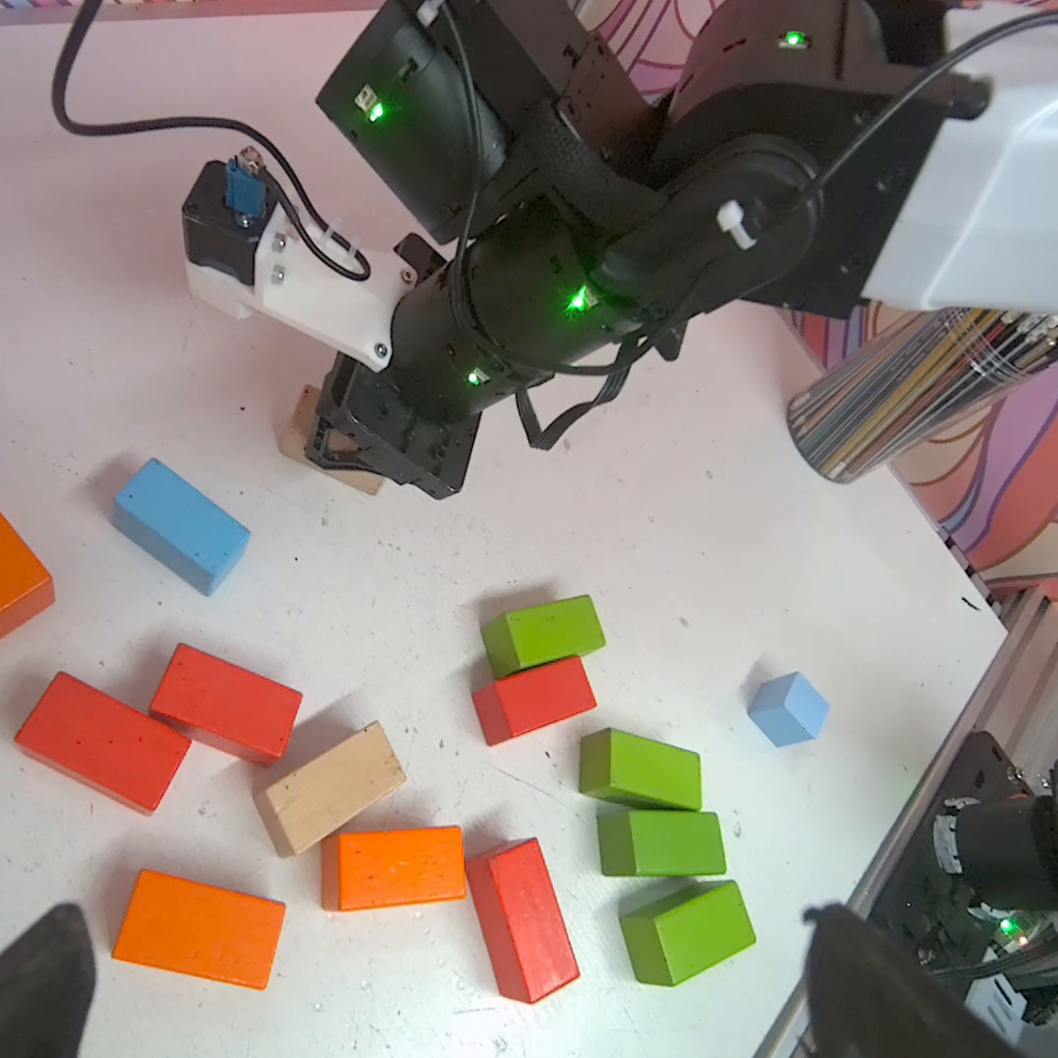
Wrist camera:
1. Tell me how long the light blue wooden brick at pixel (189, 534) is, end to end.
(A) 60 mm
(B) 122 mm
(C) 42 mm
(D) 86 mm
(A) 60 mm
2. For this image, determine the depth of the light blue wooden brick at pixel (189, 534).
(A) 594 mm
(B) 1828 mm
(C) 339 mm
(D) 1042 mm
(C) 339 mm
